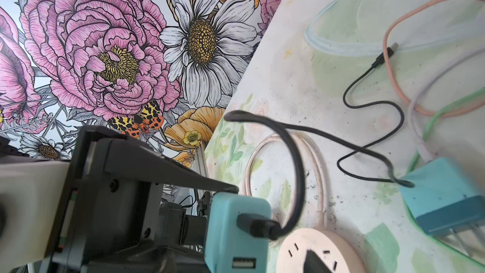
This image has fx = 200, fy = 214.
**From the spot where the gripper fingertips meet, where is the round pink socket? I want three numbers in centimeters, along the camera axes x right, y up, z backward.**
(10.6, -4.9, -10.3)

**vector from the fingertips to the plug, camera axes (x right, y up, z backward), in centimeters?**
(0.0, 0.8, -0.1)

